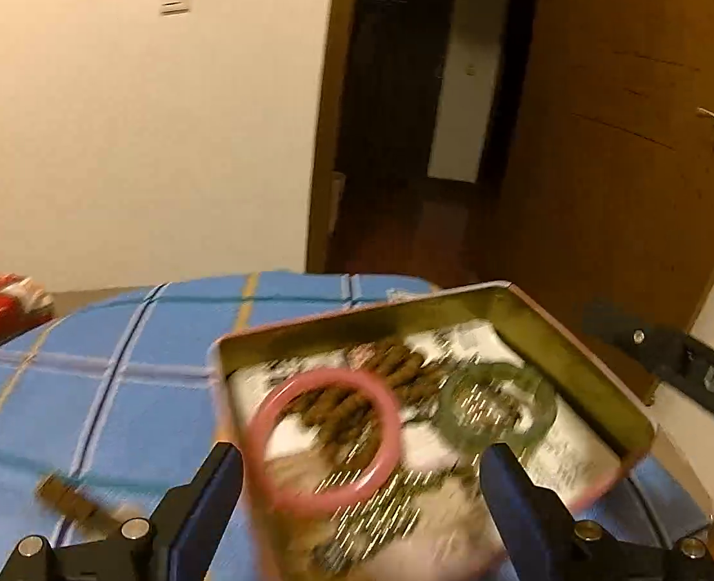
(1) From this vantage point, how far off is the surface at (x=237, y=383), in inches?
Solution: About 8.3in.
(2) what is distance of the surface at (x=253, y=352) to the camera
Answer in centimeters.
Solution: 21.0cm or so.
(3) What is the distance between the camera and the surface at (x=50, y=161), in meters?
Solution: 0.925m, roughly.
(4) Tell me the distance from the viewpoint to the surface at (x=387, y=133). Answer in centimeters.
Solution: It's roughly 275.0cm from the lens.
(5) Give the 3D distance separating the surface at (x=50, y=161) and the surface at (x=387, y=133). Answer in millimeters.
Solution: Roughly 2278mm.
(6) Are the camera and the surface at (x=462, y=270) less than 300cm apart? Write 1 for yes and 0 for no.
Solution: 1
